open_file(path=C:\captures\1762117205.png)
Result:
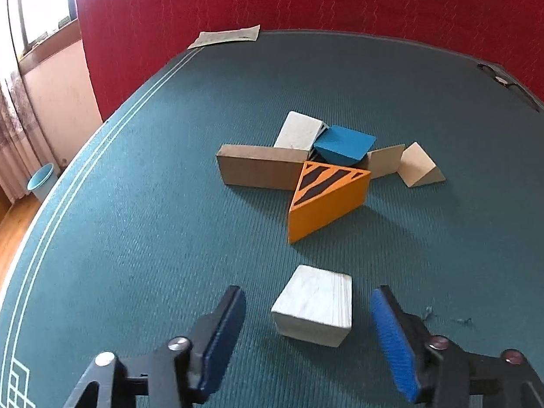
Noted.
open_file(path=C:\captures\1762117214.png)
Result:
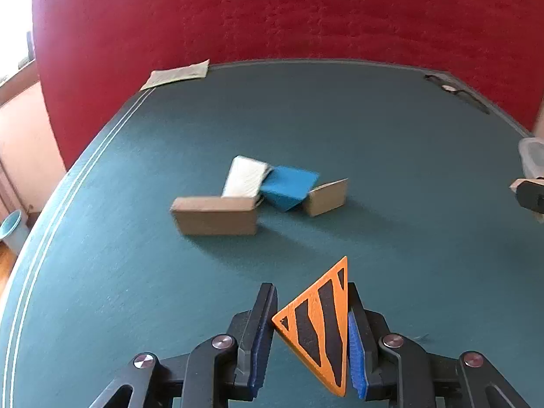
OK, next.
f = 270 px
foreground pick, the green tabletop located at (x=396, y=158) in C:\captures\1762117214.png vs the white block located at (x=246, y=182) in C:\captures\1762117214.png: the white block
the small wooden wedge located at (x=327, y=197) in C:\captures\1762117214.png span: 0.037 metres
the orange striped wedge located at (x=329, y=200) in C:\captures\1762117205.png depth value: 0.147 metres
